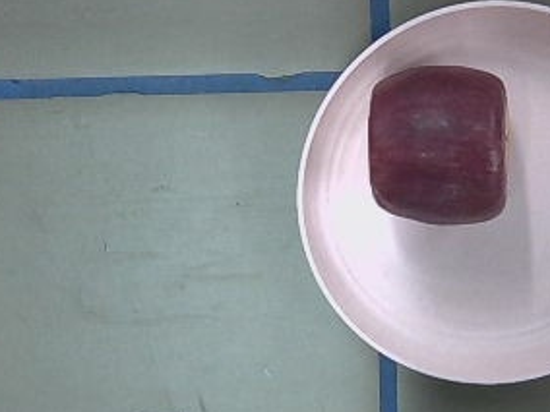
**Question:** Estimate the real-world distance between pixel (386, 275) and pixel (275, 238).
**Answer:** ~63 mm

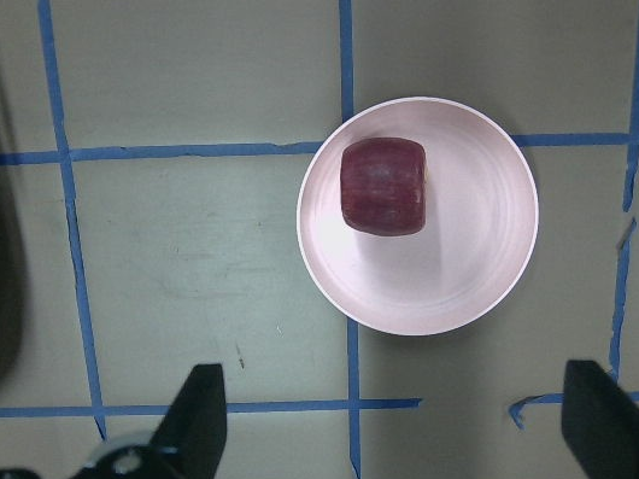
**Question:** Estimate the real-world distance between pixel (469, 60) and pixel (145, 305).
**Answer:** ~349 mm

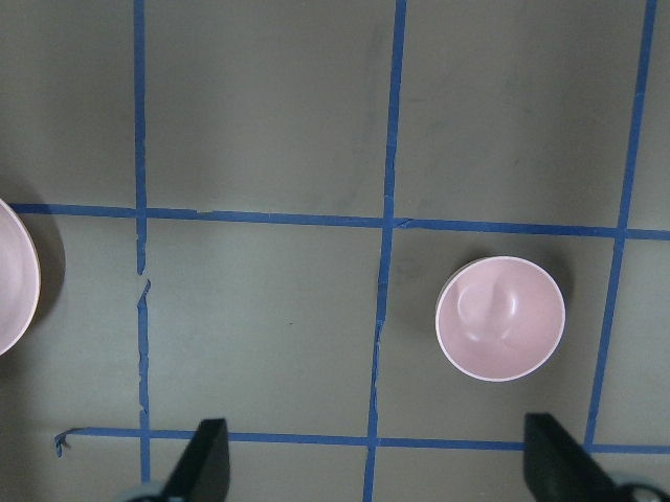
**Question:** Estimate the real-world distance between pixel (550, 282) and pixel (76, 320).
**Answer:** ~467 mm

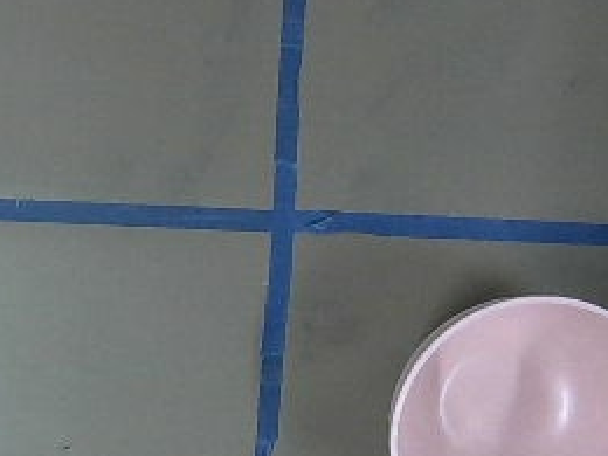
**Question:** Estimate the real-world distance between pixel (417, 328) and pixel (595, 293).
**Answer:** ~82 mm

